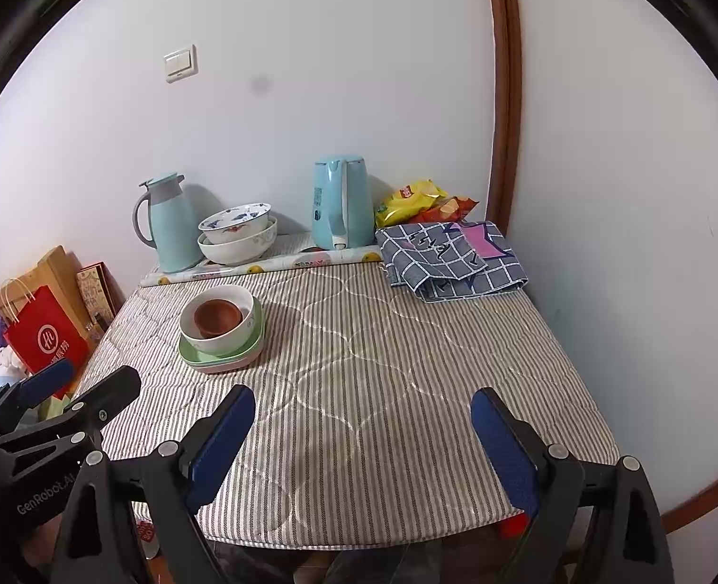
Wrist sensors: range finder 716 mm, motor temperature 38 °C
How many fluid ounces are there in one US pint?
16 fluid ounces

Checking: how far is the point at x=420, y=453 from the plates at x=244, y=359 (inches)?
Around 10.4 in, point to point.

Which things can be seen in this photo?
Two light blue jugs or kettles, several bowls, stacked plates, snack packets, a folded checked cloth, a red bag, a light switch and black gripper arms.

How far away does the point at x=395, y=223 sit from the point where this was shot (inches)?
The point at x=395, y=223 sits about 26.1 in away.

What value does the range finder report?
716 mm

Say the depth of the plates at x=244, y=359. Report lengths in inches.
Close to 15.0 in.

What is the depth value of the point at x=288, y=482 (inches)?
The point at x=288, y=482 sits about 10.4 in away.

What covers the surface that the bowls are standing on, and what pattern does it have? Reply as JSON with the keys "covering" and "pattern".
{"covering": "quilted cloth", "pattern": "striped"}

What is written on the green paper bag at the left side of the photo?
The bag is red, with a white emblem

